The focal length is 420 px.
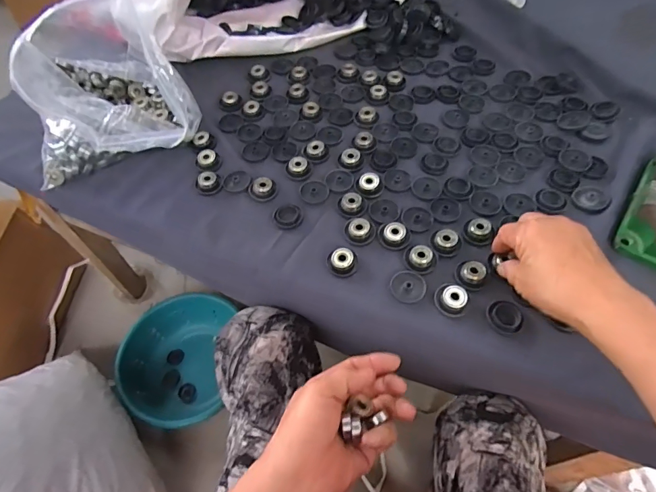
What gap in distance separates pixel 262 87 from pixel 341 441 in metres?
0.471

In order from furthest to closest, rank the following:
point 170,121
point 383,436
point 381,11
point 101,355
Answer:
1. point 101,355
2. point 381,11
3. point 170,121
4. point 383,436

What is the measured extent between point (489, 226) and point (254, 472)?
1.052ft

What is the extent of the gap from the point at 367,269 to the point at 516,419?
21.6cm

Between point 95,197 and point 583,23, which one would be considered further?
point 583,23

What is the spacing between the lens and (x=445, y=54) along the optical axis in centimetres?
63.5

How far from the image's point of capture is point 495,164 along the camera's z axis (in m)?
0.507

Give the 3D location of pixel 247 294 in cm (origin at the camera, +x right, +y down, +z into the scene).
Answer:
(-9.8, 5.9, 50.9)

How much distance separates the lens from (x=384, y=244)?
0.449 m

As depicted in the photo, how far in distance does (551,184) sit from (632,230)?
0.089 metres

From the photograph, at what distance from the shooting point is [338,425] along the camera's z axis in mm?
322

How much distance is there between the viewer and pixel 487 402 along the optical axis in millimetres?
455

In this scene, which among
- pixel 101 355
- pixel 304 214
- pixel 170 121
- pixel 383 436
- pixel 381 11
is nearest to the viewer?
pixel 383 436

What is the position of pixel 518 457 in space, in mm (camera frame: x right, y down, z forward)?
(181, 203, 414)

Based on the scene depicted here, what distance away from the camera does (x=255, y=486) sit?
29.4 centimetres

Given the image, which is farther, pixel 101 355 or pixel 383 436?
pixel 101 355

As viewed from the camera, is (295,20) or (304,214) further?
(295,20)

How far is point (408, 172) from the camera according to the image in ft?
1.636

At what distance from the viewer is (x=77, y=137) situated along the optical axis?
1.631 feet

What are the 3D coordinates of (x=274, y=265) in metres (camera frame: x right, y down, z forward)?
(-0.059, 0.021, 0.451)

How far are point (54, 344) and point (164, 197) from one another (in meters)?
0.653

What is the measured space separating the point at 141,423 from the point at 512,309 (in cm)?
69.8

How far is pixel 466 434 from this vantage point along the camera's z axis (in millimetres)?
431
